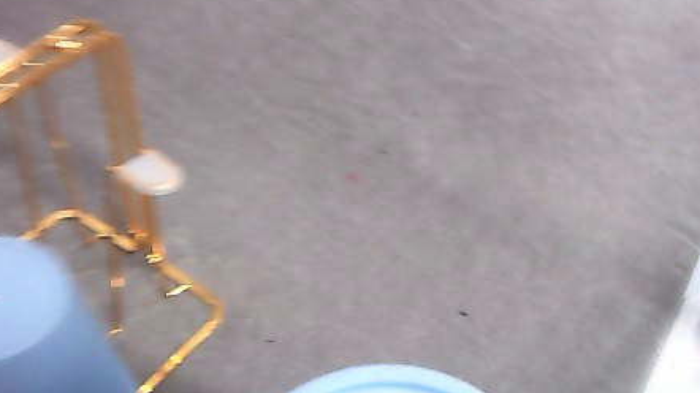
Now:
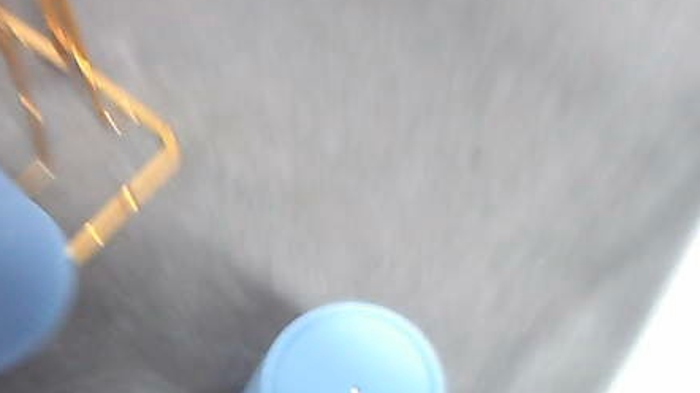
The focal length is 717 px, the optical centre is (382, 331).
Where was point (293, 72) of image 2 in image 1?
[315, 252]
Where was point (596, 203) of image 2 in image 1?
[565, 348]
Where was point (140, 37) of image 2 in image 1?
[194, 230]
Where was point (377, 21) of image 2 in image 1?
[380, 212]
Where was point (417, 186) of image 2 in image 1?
[417, 338]
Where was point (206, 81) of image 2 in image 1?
[246, 261]
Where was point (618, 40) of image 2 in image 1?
[573, 220]
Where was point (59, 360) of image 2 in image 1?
out of view
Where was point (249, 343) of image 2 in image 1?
out of view
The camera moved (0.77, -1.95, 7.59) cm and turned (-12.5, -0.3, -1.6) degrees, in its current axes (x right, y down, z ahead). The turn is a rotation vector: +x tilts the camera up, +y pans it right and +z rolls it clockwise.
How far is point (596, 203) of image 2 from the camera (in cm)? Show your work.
Match in image 1: (565, 348)
Lens distortion: small
Without the rotation = (565, 348) rotated by (12.5, 0.3, 1.6) degrees = (574, 195)
Parallax in x = 574 - 596 = -22 px
Pixels from centre = 574 - 382 = 192 px
Depth = (focal length * move right - pixels from centre * move ahead) / parallax = (717 * 0.77 - 192 * 7.59) / (-22) = (552.09 - 1457.28) / (-22) = -905.19 / (-22) = 41.1 cm
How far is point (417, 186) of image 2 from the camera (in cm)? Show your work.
Match in image 1: (417, 338)
Lens distortion: small
Without the rotation = (417, 338) rotated by (12.5, 0.3, 1.6) degrees = (424, 180)
Parallax in x = 424 - 417 = 7 px, too small to triangulate
Depth ~ 39.3 cm
